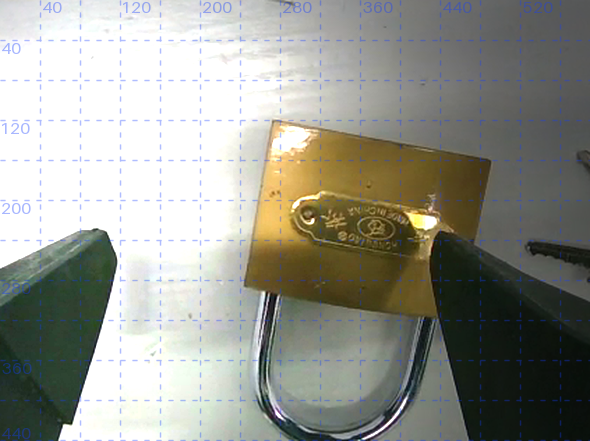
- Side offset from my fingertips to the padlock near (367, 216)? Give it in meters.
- 0.03 meters right
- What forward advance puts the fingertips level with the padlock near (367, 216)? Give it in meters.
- roughly 0.01 meters
